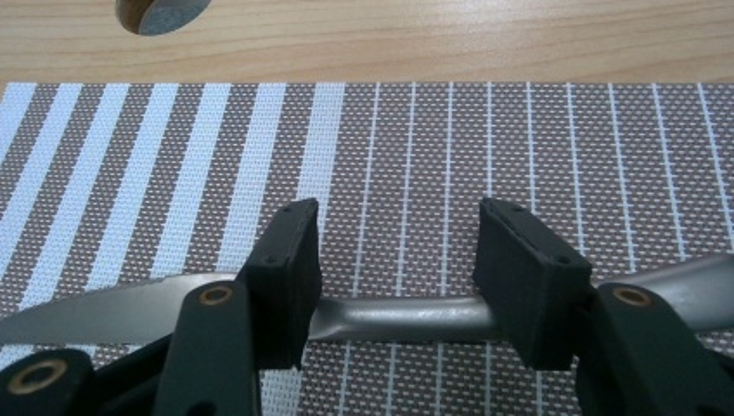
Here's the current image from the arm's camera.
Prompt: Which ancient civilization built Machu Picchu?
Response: Machu Picchu was built by the Inca in the 15th century.

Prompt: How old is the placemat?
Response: The photo can't show how old the placemat is.

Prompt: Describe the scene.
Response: Two dark gripper fingers are positioned around a shiny metal knife. It is over a woven brown mat with pale stripes, which lies on a light wooden surface. Part of a round, shiny object is visible at the top left.

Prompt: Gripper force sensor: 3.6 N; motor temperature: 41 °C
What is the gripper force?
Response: 3.6 N

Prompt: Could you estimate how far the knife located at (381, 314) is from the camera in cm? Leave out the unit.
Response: 10.6

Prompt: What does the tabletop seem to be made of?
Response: It seems to be made of light-coloured wood, or something with a wood-grain finish.

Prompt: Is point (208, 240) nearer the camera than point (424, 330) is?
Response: no

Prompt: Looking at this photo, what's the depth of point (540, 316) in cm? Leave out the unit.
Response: 6.9

